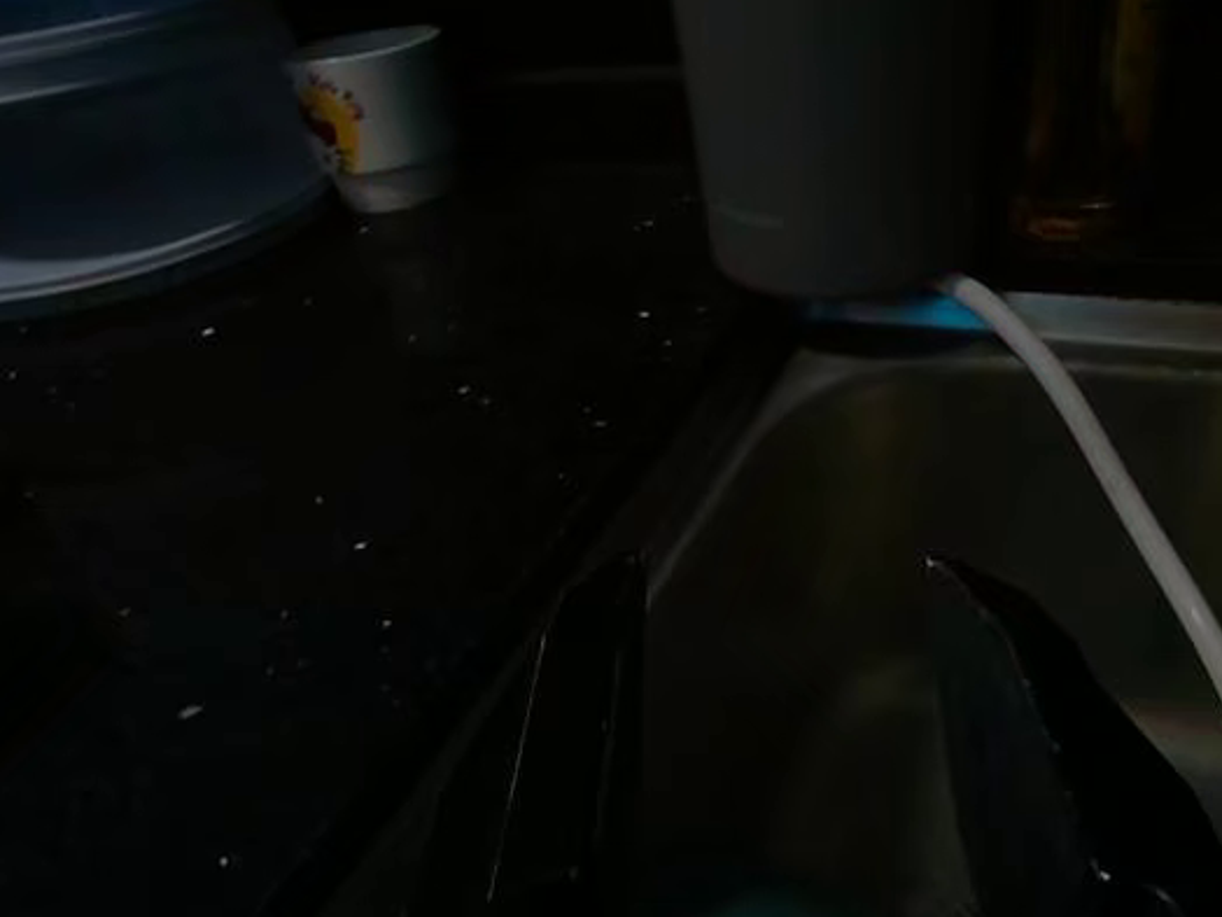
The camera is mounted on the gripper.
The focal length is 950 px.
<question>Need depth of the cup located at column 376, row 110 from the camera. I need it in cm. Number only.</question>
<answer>48.8</answer>
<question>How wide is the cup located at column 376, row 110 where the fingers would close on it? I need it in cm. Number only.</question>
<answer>7.6</answer>
